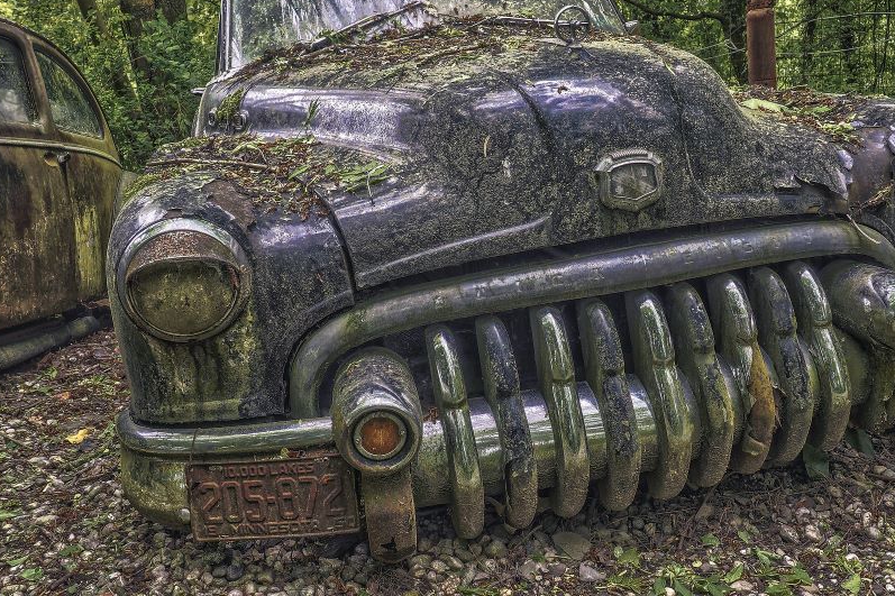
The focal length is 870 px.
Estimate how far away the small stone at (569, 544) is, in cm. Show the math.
Opposite edges: (551, 537), (589, 551)
Physical size: about 11.4 cm
Apparent size = sqrt((589 - 551)^2 + (551 - 537)^2) = 40 px
Depth = focal length * physical size / apparent size = 870 * 11.4 / 40 = 247.9 cm
